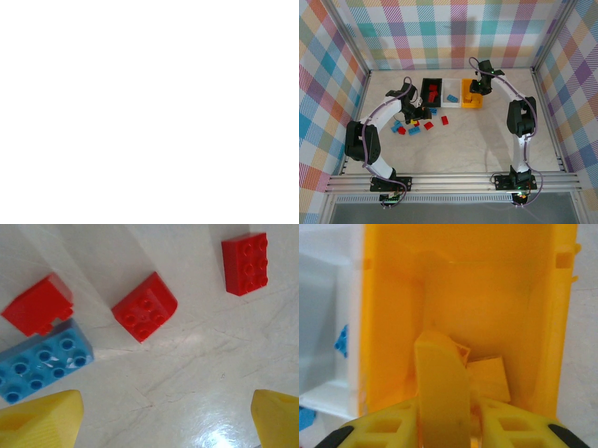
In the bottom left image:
### Lateral offset direction of the blue lego located at <42, 366> relative to the TCP: left or right? Answer in JSON.
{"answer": "left"}

### What's the range from the camera to the blue lego located at <42, 366>, in cm? Answer in JSON.
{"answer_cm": 14.0}

